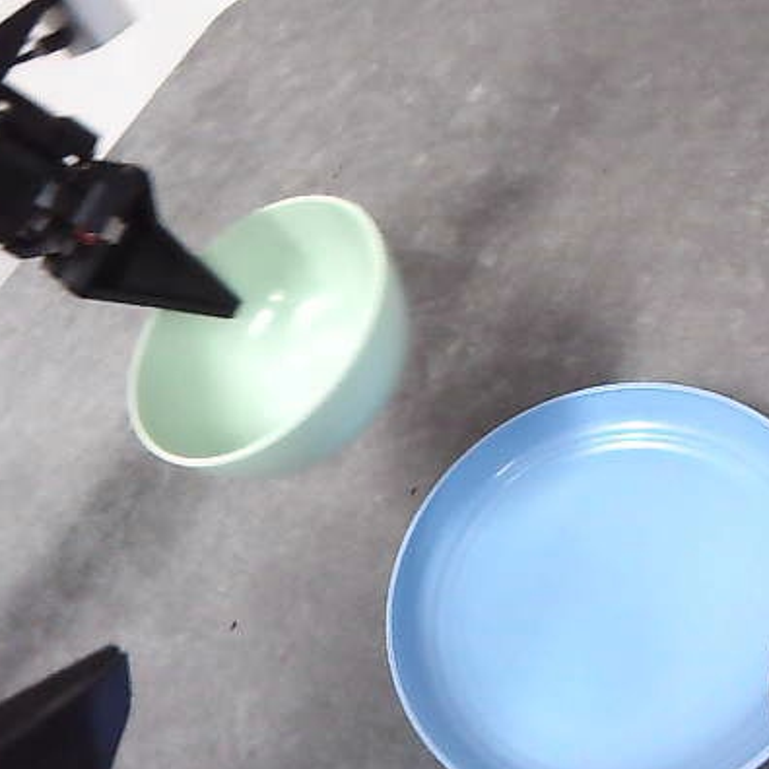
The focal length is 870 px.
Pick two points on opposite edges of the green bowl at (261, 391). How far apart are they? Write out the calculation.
True size ~ 13.1 cm
Edge pixels: (183, 464), (376, 226)
Apparent size = sqrt((376 - 183)**2 + (464 - 226)**2) = 306 px
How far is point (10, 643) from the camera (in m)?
0.54
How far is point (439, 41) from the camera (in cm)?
71.5
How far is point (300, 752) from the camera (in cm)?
41.3
